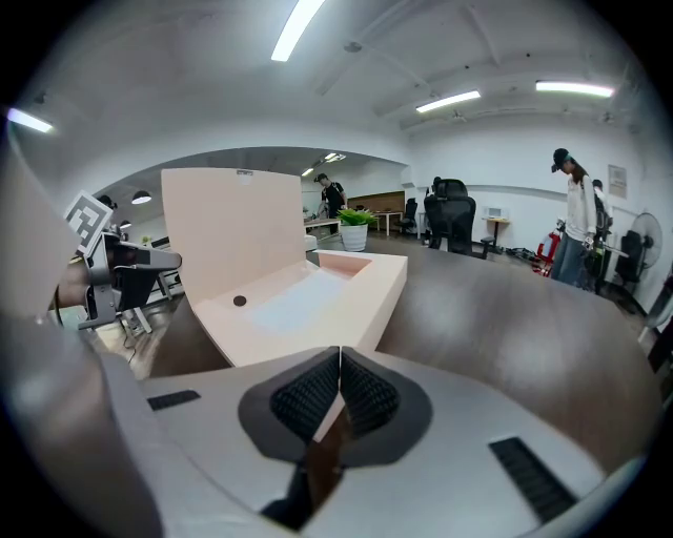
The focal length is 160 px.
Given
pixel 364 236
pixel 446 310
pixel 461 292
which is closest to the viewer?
pixel 446 310

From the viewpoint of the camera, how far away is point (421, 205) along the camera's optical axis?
166.00 inches

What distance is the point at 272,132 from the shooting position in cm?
210.6

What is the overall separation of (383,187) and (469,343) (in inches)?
229.14

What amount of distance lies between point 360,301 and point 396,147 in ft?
16.199

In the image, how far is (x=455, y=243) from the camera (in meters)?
1.238

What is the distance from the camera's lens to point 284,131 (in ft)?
7.198

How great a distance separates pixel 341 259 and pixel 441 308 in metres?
0.233

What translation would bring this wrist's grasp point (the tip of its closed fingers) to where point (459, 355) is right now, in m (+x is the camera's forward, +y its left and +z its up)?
(0.046, -0.151, -0.051)

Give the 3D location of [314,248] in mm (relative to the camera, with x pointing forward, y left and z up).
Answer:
(671, 108, 92)

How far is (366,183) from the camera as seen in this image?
549.4 centimetres

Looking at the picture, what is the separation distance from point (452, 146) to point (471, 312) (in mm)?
4785

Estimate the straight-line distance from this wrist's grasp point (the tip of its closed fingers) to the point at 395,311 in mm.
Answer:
176

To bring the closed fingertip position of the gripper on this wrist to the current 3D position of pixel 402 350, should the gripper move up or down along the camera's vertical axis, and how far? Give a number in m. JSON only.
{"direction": "down", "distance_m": 0.046}

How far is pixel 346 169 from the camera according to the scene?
5.968m

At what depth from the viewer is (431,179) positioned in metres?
3.651

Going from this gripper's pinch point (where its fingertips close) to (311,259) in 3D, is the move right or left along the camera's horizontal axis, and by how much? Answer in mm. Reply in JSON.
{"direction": "left", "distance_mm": 92}

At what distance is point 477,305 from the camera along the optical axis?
22.9 cm

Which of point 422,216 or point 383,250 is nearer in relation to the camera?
point 383,250

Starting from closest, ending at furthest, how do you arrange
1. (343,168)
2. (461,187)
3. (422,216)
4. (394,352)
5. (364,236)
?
1. (394,352)
2. (364,236)
3. (461,187)
4. (422,216)
5. (343,168)

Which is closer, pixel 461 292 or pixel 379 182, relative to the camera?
pixel 461 292

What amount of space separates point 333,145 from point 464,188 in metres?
2.775

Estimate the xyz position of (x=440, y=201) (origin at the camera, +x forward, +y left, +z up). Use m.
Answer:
(1.167, -0.855, 0.590)

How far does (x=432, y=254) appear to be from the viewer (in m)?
0.496

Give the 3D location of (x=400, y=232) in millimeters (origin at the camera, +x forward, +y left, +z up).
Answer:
(5078, -2017, 1253)

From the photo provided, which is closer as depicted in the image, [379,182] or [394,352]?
[394,352]

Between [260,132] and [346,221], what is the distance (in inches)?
114.84
